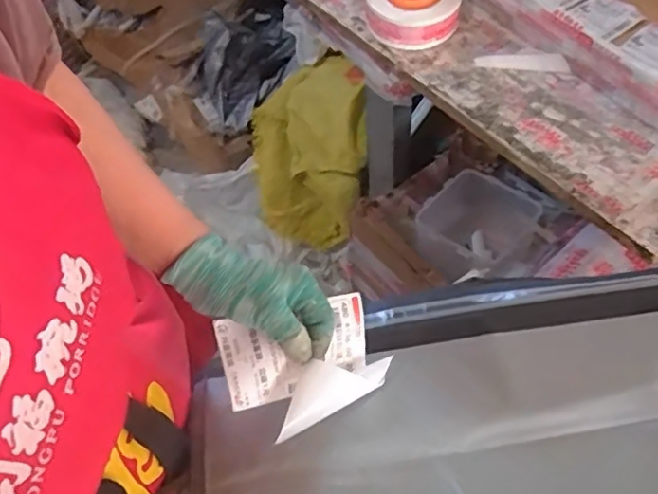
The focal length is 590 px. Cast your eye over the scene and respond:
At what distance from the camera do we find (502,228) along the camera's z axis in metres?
1.02

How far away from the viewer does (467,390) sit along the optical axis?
0.54m

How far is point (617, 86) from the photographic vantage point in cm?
70.9

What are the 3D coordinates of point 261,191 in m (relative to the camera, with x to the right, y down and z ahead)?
(-0.149, -0.122, 1.336)

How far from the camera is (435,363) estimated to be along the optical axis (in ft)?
1.80

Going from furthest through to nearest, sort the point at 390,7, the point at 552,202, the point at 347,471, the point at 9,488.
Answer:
the point at 552,202
the point at 390,7
the point at 347,471
the point at 9,488

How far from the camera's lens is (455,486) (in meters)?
0.49

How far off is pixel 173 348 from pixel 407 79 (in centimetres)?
48.9

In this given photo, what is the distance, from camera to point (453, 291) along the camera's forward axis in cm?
57.8

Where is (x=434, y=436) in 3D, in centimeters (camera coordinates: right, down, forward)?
(9.5, 17.0, 51.3)

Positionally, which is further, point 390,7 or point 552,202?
point 552,202

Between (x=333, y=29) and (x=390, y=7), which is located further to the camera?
(x=333, y=29)

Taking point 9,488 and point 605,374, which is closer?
point 9,488

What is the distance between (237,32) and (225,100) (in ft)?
0.53

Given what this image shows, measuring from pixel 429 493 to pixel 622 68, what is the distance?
1.709 feet

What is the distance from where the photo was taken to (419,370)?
54.6 cm

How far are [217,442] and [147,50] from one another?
1408mm

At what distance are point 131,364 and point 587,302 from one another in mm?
415

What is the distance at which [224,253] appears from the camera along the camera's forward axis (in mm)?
472

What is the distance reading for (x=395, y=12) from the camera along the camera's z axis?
0.81 m

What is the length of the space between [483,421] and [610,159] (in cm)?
37.0

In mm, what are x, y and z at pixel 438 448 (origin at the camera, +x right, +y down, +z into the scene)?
(98, 180, 507)

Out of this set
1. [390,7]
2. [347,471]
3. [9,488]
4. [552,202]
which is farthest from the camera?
[552,202]
